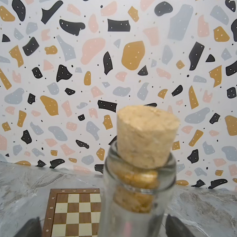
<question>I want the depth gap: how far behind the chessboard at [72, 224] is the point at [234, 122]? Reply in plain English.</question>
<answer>About 159 mm further away.</answer>
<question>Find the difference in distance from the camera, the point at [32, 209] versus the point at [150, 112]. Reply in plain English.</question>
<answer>It's 317 mm deeper.</answer>
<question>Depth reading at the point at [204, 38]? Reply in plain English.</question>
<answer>Looks like 444 mm.</answer>
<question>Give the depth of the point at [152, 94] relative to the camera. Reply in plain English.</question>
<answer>It's roughly 490 mm from the lens.</answer>
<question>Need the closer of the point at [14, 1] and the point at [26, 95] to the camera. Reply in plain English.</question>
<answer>It's the point at [14, 1].</answer>
